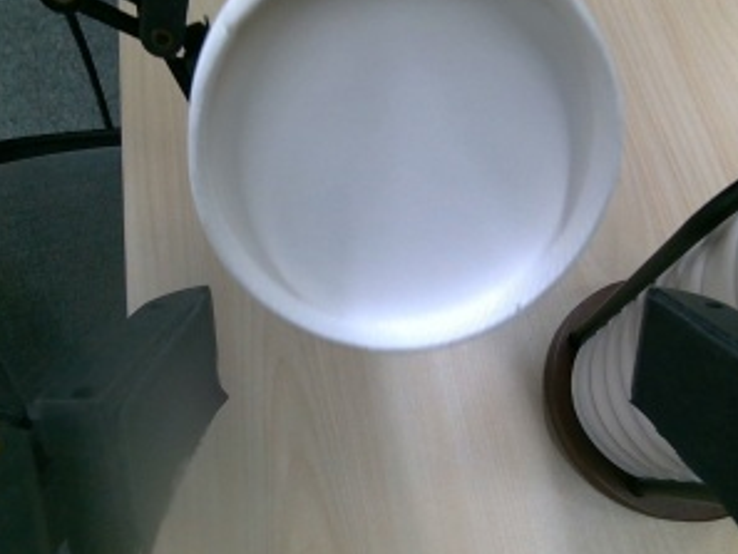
the table at pixel <373, 468> depth estimate (mm): 240
nearer to lens (pixel <674, 418> / pixel <537, 306>): pixel <674, 418>
pixel <371, 83> camera range (mm): 128
pixel <721, 63> depth beyond pixel <229, 413> (mm): 62
pixel <113, 346> or pixel <391, 197> farther away: pixel <391, 197>
pixel <229, 413> → pixel <113, 346> length (mm): 180
